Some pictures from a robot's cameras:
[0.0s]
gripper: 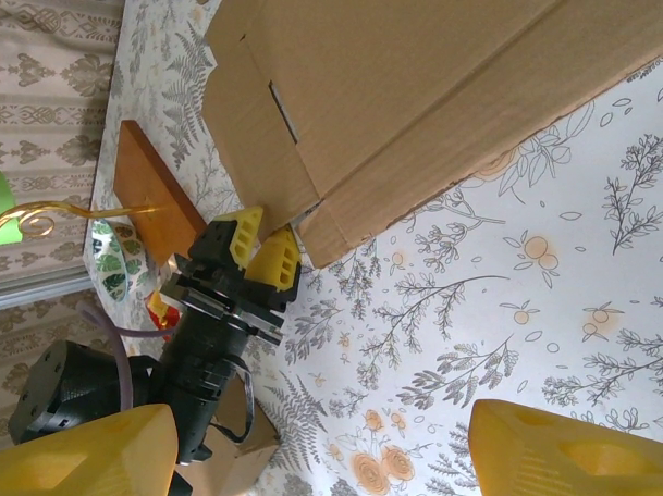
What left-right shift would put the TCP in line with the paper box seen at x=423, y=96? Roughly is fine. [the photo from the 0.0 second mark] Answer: right 6 centimetres
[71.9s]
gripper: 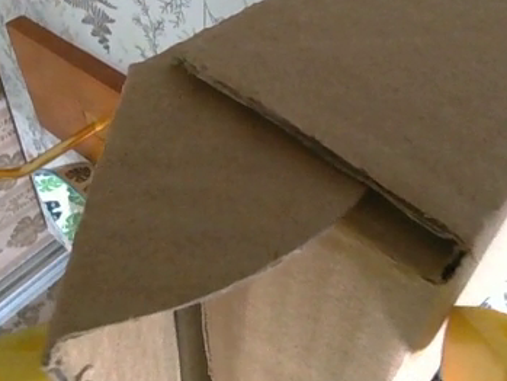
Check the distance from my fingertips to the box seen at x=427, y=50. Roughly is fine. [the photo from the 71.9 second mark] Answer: ~5 centimetres
